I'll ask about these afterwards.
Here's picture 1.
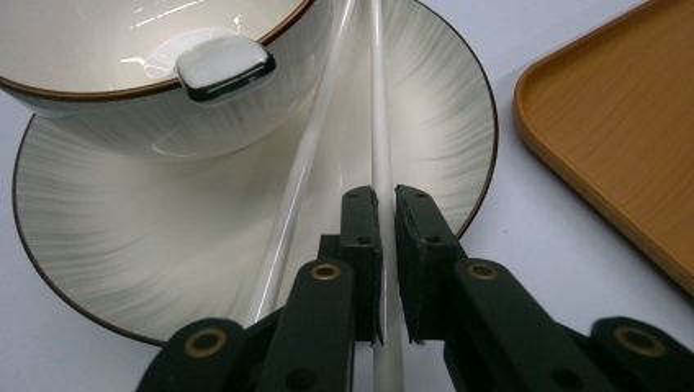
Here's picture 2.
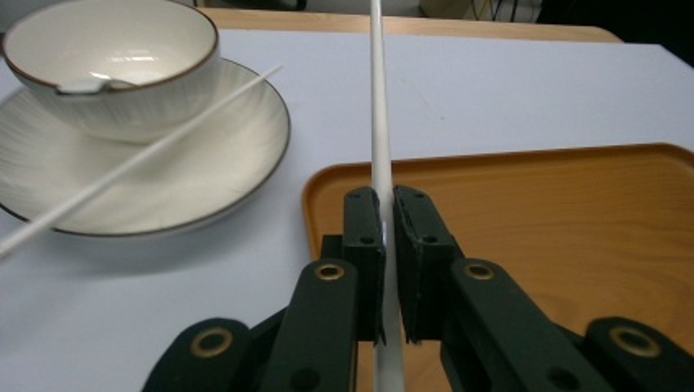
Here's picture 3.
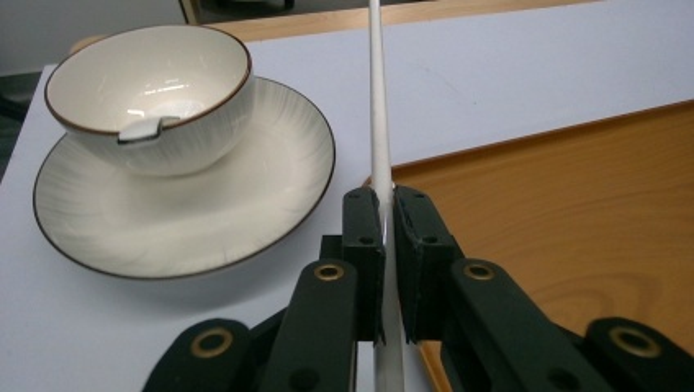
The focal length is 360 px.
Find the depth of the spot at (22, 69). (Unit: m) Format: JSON {"estimate_m": 1.142}
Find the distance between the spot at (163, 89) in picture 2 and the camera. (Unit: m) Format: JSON {"estimate_m": 0.196}
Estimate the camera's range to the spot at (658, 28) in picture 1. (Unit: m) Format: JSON {"estimate_m": 0.187}
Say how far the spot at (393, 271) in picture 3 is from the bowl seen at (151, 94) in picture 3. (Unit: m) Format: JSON {"estimate_m": 0.236}
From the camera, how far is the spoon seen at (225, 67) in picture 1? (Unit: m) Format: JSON {"estimate_m": 0.066}
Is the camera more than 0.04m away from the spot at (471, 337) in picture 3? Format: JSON {"estimate": true}
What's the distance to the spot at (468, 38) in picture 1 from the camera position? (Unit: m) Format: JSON {"estimate_m": 0.195}
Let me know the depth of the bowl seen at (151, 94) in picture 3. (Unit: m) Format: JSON {"estimate_m": 0.249}
